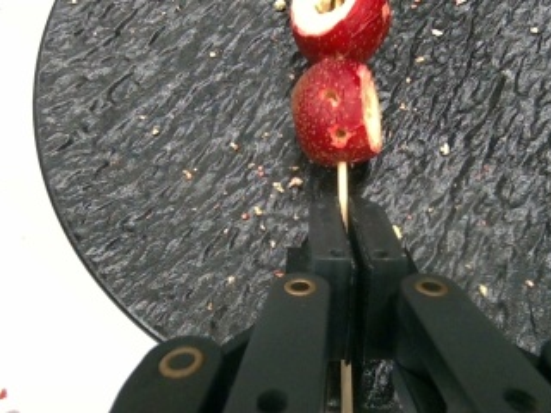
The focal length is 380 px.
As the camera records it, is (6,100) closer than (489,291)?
No

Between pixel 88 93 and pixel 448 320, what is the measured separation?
4.77 inches

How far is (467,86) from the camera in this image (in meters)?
0.13

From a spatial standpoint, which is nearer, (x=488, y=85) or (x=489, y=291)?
(x=489, y=291)

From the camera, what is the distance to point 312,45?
3.72 inches

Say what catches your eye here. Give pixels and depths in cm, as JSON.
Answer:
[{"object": "dark round plate", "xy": [152, 172], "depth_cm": 11.8}, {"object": "skewer", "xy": [343, 183], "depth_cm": 9.4}]

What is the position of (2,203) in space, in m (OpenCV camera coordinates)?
(-0.094, -0.001, 0.136)

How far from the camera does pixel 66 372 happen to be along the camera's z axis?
0.12 meters

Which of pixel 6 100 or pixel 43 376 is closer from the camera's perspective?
pixel 43 376

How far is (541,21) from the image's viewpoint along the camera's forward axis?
0.420ft

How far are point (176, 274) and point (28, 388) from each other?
0.202 ft

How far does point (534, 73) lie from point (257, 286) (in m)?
0.12

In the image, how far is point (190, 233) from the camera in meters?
0.11

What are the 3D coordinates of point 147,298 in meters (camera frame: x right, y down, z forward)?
(-0.034, 0.025, 0.102)

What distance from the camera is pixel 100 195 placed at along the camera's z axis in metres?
0.11

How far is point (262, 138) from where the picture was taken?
12.5 cm

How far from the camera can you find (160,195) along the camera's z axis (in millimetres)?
116

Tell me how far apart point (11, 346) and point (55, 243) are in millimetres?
34
